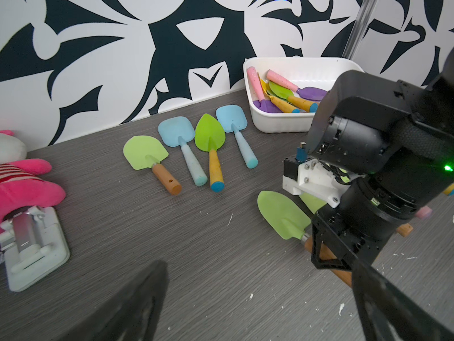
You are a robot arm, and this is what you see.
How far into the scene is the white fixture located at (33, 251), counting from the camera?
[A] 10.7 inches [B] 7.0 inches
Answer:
A
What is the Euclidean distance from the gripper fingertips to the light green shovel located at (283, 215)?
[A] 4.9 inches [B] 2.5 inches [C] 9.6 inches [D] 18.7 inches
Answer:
C
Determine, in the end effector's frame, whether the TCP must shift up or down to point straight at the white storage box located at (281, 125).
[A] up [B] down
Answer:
B
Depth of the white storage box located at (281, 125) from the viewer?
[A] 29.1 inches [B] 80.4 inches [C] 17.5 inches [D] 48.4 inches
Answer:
C
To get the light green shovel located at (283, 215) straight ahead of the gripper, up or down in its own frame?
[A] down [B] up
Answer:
A
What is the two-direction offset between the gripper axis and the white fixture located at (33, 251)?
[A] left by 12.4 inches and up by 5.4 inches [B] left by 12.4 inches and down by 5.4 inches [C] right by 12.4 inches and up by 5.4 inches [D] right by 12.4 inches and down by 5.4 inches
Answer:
B
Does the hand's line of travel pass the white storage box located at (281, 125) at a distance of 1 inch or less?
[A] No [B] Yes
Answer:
A
